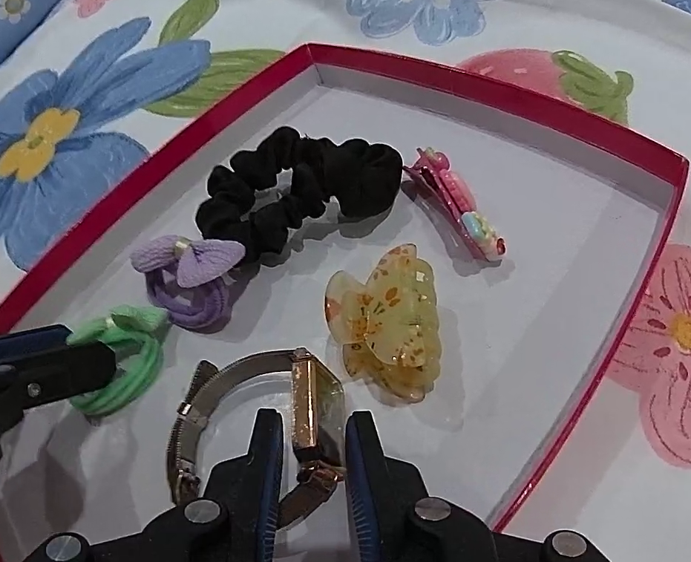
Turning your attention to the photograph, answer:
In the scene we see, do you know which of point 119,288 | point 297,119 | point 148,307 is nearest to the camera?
point 148,307

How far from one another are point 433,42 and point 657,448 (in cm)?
24.0

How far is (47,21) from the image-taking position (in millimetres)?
395

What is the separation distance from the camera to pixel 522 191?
0.174 meters

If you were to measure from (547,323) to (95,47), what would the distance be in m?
0.416

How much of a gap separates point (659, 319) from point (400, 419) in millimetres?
98

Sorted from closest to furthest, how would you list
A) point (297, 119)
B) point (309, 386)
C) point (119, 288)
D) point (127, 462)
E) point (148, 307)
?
point (309, 386)
point (127, 462)
point (148, 307)
point (119, 288)
point (297, 119)

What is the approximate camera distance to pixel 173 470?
0.437ft

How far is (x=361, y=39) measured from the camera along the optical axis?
26.4 centimetres

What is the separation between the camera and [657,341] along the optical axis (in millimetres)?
128

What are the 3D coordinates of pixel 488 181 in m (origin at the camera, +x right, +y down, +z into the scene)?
(0.060, -0.042, 0.181)

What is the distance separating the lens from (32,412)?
162 mm

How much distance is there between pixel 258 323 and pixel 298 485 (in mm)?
71

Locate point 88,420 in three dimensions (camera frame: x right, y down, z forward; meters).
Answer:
(-0.103, 0.056, 0.157)

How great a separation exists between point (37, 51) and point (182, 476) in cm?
48.2

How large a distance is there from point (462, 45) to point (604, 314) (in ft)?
0.581

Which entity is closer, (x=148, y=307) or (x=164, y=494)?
(x=164, y=494)

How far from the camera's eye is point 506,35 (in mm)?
226

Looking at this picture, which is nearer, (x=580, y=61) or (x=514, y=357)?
(x=514, y=357)

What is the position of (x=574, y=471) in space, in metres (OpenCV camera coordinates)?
(0.068, 0.054, 0.114)

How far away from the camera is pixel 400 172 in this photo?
18.2 centimetres

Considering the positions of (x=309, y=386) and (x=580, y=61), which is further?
(x=580, y=61)

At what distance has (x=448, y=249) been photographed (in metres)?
0.168
